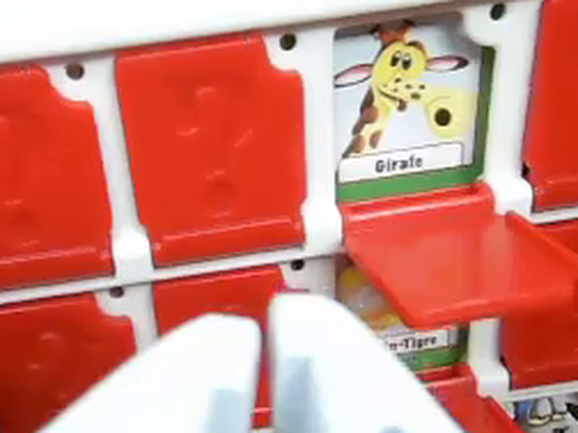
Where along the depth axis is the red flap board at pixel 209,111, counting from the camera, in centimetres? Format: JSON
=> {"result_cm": 11.7}
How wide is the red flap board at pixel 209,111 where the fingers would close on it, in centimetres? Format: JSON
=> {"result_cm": 2.7}
